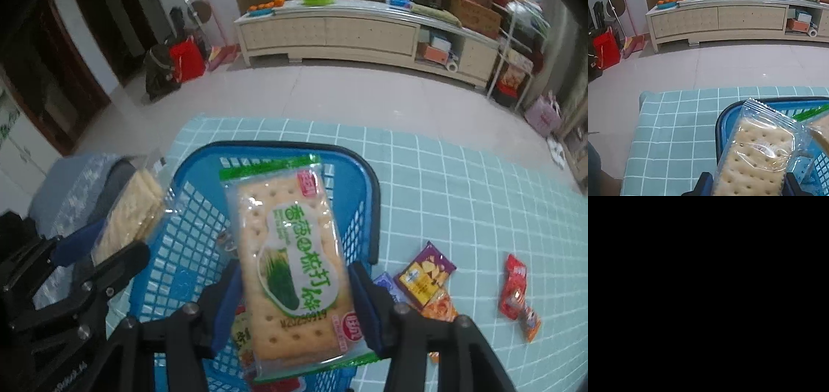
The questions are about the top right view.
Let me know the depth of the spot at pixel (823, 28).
about 1285 mm
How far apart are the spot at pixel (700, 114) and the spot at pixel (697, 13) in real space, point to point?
about 1137 mm
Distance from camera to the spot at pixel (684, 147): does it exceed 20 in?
no
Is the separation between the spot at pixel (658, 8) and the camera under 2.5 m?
yes
